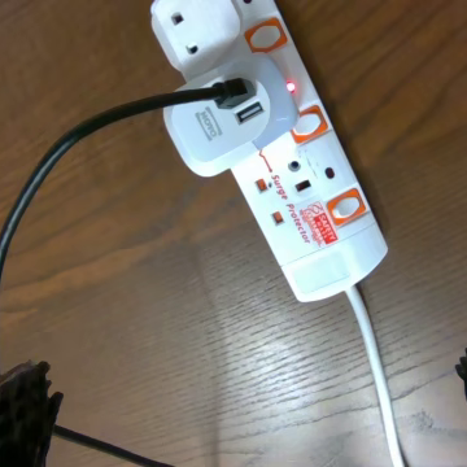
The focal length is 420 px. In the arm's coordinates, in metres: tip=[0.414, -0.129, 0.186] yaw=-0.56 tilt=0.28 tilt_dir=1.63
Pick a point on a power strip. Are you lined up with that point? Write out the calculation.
Power strip: pixel (295, 177)
Going straight down, the gripper lands at: (288, 233)
Error right in the picture ≈ 0.003 m
Error up in the picture ≈ 0.035 m
Picture right, in the arm's axes = (cos(yaw), sin(yaw)) = (cos(-0.56), sin(-0.56)) = (0.847, -0.531)
Picture up, in the arm's axes = (-sin(yaw), cos(yaw)) = (0.531, 0.847)
Move = error right × picture right + error up × picture up = 0.003 × (0.847, -0.531) + 0.035 × (0.531, 0.847) = (0.021, 0.028) m
Goal = tip + move = (0.414, -0.129) + (0.021, 0.028) = (0.435, -0.101) m
Distance to move = √(0.021² + 0.028²) = 0.035 m
Lined up (within 0.02 m)? 0.035 ≥ 0.02, so no
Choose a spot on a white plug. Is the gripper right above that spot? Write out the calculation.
White plug: pixel (221, 135)
Going straight down, the gripper lands at: (288, 233)
Error right in the picture ≈ -0.035 m
Error up in the picture ≈ 0.057 m
Picture right, in the arm's axes = (cos(yaw), sin(yaw)) = (cos(-0.56), sin(-0.56)) = (0.847, -0.531)
Picture up, in the arm's axes = (-sin(yaw), cos(yaw)) = (0.531, 0.847)
Move = error right × picture right + error up × picture up = -0.035 × (0.847, -0.531) + 0.057 × (0.531, 0.847) = (0.001, 0.067) m
Goal = tip + move = (0.414, -0.129) + (0.001, 0.067) = (0.415, -0.062) m
Distance to move = √(0.001² + 0.067²) = 0.067 m
Lined up (within 0.02 m)? 0.067 ≥ 0.02, so no
